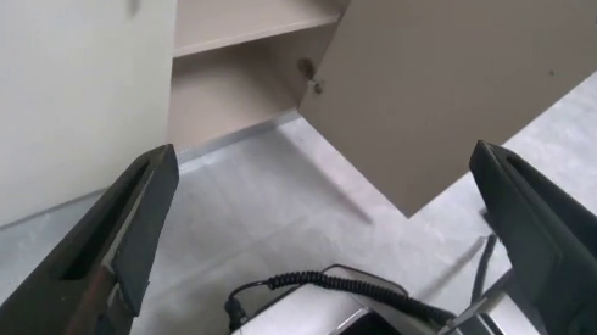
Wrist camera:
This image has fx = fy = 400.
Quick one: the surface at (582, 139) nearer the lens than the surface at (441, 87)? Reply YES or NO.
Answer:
NO
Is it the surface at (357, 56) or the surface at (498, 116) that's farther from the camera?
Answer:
the surface at (357, 56)
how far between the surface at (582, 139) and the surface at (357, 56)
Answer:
1.393 m
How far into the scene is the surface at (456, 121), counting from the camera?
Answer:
0.729 m
